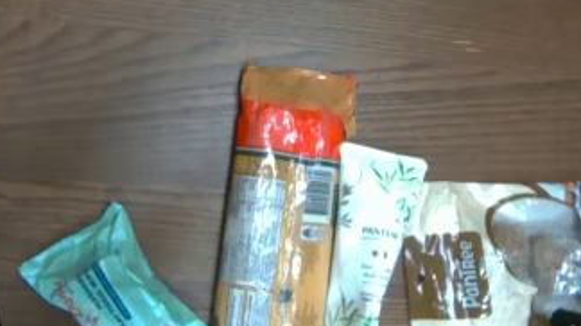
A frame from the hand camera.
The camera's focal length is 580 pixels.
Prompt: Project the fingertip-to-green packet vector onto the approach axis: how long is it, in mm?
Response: roughly 238 mm

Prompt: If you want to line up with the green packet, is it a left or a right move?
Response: left

